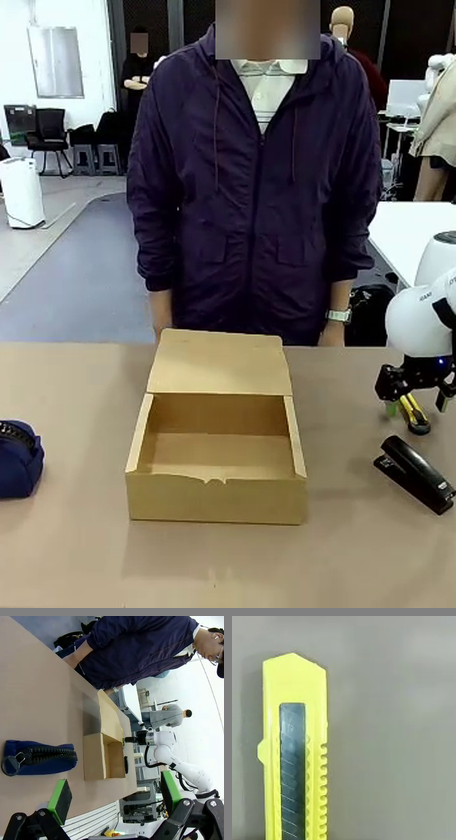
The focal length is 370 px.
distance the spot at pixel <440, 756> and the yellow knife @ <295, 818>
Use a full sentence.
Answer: The distance from the spot at pixel <440, 756> to the yellow knife @ <295, 818> is 6.4 centimeters.
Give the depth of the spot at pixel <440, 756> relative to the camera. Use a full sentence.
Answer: The spot at pixel <440, 756> appears at a camera distance of 15.0 centimeters.
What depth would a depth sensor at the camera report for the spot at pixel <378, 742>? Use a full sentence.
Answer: Looking through the camera, the spot at pixel <378, 742> is about 14.4 centimeters away.
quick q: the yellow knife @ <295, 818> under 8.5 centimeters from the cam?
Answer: no
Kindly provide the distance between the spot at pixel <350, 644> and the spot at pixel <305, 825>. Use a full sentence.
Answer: The spot at pixel <305, 825> lies at a distance from the spot at pixel <350, 644> of about 7.1 centimeters.
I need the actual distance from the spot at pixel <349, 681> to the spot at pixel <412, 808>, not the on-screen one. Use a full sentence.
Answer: Measured in 3D, the distance from the spot at pixel <349, 681> to the spot at pixel <412, 808> is 5.9 centimeters.
